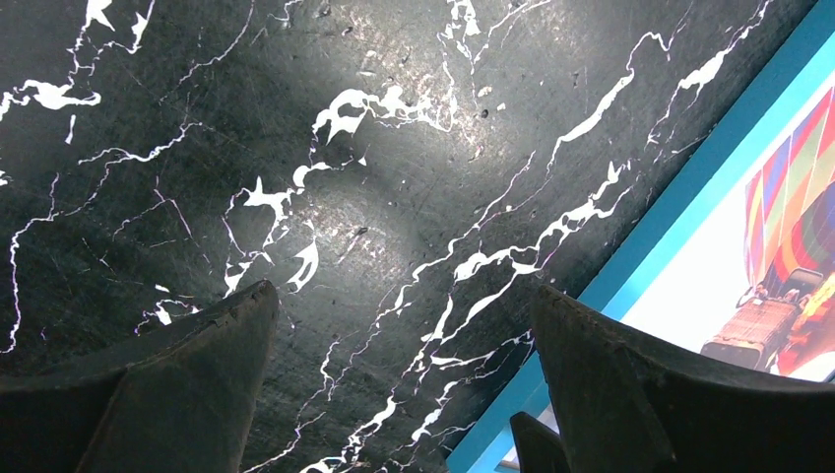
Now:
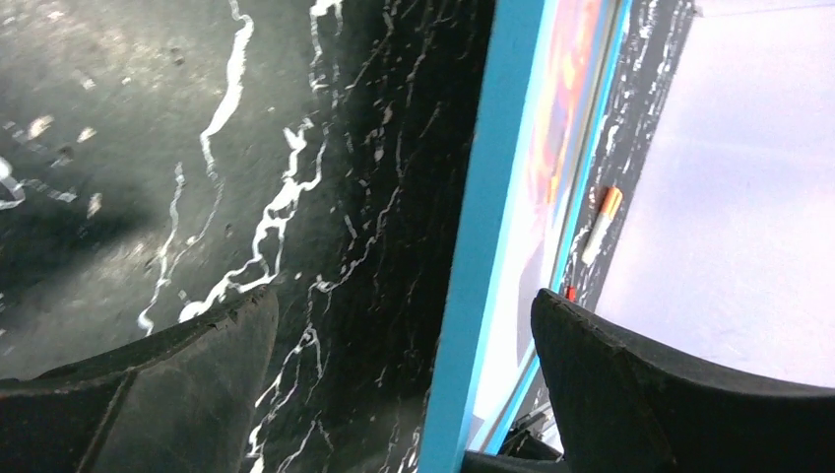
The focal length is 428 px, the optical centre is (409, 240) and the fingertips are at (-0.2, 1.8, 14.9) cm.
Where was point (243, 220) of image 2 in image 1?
[546, 213]
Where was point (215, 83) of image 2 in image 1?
[587, 107]
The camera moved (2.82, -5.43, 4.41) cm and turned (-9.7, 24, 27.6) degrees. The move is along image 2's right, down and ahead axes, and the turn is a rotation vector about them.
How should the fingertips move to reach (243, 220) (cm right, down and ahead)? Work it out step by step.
Same point in image 1: (546, 213)
Lens distortion: small
Corrected for the turn = (546, 213) rotated by (9.7, -24, -27.6) degrees = (324, 124)
Shift in y = 124 - 220 = -96 px
Pixels from centre = 124 - 240 = -116 px
Depth = (focal length × move down - pixels from centre × move ahead) / shift = (428 × (-5.43) - (-116) × 4.41) / (-96) = (-2324.04 - (-511.56)) / (-96) = -1812.48 / (-96) = 18.9 cm
Right of the camera = (x - centre x) × depth / focal length = (243 - 409) × 18.9 / 428 = -7.3 cm
Down from the camera = (y - centre y) × depth / focal length = (220 - 240) × 18.9 / 428 = -0.9 cm
Offset = (right, down, depth) - fingertips = (-7.3, -0.9, 18.9) - (-0.2, 1.8, 14.9) = (-7.1, -2.7, 4.0) cm
Between the fingers? no
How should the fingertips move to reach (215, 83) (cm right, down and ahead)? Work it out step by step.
Same point in image 1: (587, 107)
Lens distortion: small
Corrected for the turn = (587, 107) rotated by (9.7, -24, -27.6) degrees = (311, 5)
Shift in x = 311 - 215 = 96 px
Pixels from centre = 311 - 409 = -98 px
Depth = (focal length × move right - pixels from centre × move ahead) / shift = (428 × 2.82 - (-98) × 4.41) / 96 = (1206.96 - (-432.18)) / 96 = 1639.14 / 96 = 17.1 cm
Right of the camera ≈ -7.9 cm
Down from the camera ≈ -6.4 cm
Offset = (right, down, depth) - fingertips = (-7.9, -6.4, 17.1) - (-0.2, 1.8, 14.9) = (-7.7, -8.2, 2.2) cm
Between the fingers? no
